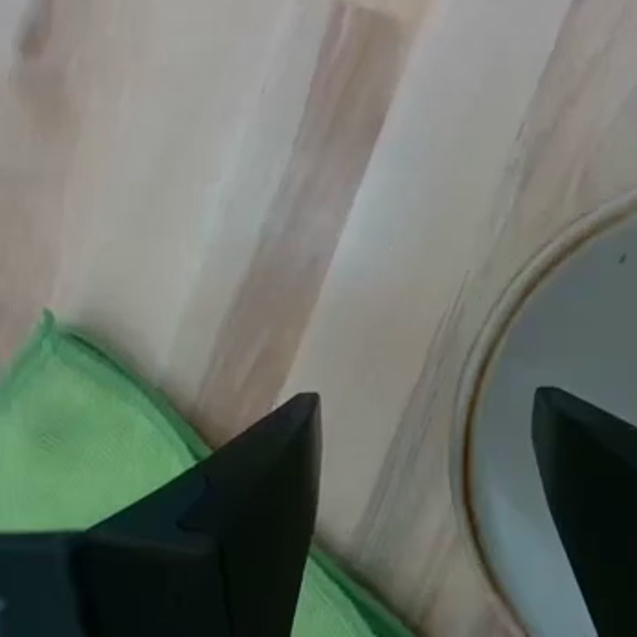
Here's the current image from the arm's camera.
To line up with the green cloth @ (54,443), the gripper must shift left.
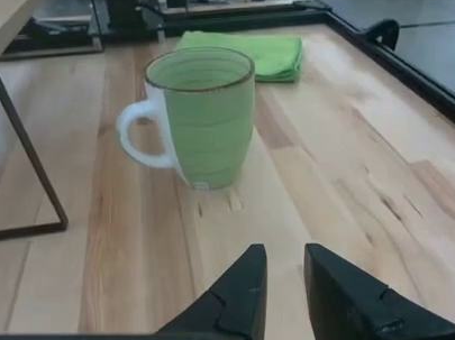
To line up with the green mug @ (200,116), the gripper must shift left.
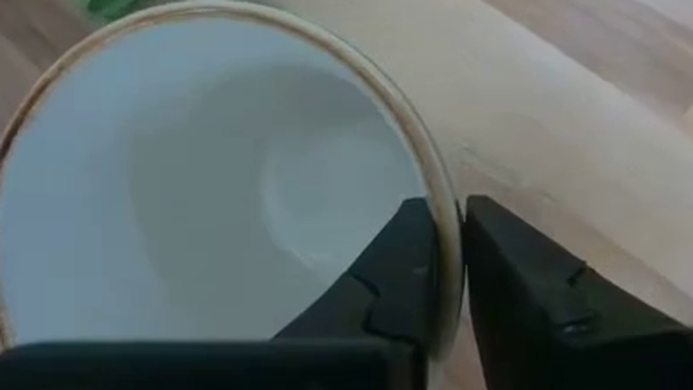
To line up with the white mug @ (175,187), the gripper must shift left.
